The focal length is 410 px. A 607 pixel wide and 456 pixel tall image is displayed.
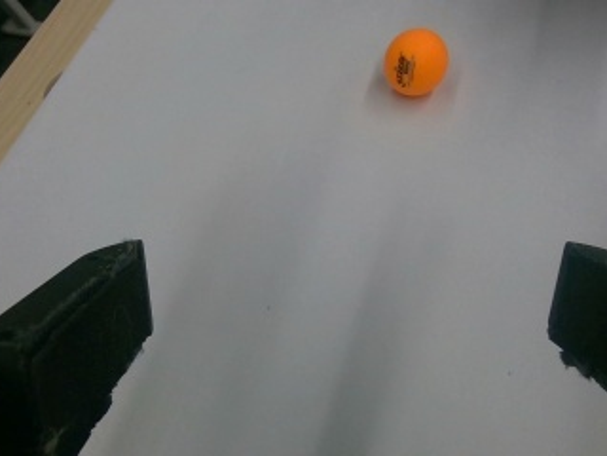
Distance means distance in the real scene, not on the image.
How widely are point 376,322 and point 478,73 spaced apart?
7.21 inches

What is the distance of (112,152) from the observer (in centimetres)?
31.0

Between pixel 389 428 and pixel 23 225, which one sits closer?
pixel 389 428

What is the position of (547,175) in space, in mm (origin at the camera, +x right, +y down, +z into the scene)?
(141, -30, 233)

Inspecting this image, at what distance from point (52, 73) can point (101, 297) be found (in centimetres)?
41.0

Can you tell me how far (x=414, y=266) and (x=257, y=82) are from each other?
0.184 meters

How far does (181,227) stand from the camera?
0.881 ft

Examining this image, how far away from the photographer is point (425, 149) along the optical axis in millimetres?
257

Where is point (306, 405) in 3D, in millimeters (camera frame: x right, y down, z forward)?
(2, 89, 206)

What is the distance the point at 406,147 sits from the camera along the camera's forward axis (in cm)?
26.0

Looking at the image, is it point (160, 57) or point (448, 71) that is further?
point (160, 57)

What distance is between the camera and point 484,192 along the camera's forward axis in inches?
9.29

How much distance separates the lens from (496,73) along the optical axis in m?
0.271

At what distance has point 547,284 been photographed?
0.681ft

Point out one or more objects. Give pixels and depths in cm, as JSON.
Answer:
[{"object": "ball", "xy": [418, 61], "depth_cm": 24.3}]

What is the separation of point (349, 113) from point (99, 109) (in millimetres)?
204

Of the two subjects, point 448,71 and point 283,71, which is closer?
point 448,71

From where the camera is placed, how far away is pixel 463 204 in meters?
0.236
